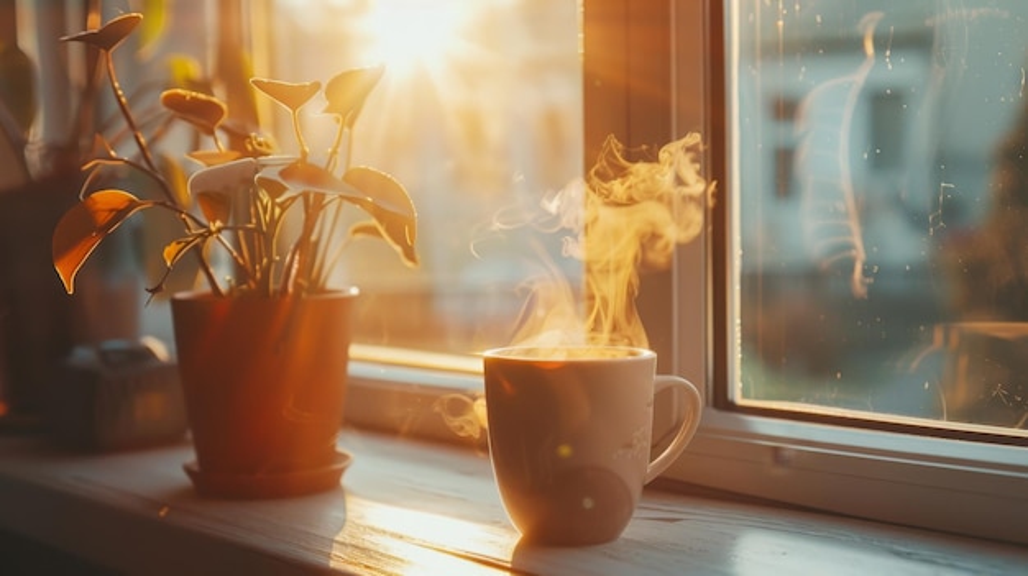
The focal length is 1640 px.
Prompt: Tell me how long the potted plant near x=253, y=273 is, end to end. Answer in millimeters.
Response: Approx. 304 millimeters

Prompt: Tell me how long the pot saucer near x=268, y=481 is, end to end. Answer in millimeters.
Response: Approx. 92 millimeters

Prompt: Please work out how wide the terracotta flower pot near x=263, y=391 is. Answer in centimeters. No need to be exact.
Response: Approx. 12 centimeters

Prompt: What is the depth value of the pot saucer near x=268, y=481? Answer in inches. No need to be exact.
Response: Approx. 39 inches

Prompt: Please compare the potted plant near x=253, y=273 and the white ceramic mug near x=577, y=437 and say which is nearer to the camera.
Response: The white ceramic mug

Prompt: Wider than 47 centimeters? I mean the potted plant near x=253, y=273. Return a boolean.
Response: False

